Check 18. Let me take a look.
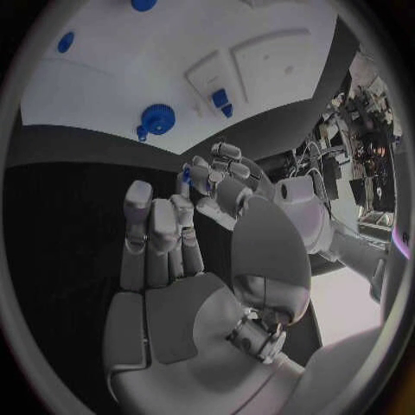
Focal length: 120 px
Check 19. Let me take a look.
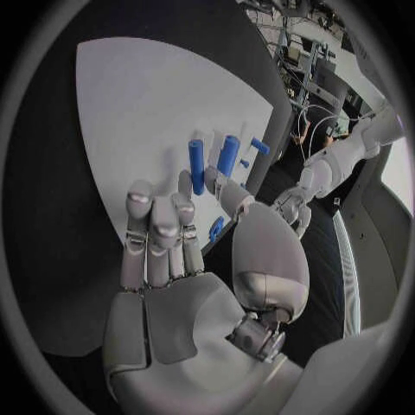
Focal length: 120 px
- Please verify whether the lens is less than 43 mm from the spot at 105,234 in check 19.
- No.
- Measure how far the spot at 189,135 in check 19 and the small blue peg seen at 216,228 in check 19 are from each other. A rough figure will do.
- Around 267 mm.
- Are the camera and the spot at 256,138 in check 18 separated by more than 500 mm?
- No.
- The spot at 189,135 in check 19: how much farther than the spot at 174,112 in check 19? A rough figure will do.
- Around 28 mm.
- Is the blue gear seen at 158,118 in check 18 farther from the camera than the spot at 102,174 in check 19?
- Yes.
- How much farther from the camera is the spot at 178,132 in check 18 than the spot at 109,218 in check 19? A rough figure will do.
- 143 mm.
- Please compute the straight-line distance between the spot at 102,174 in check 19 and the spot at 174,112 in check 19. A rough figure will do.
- Around 81 mm.
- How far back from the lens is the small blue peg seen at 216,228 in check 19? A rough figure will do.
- Around 356 mm.
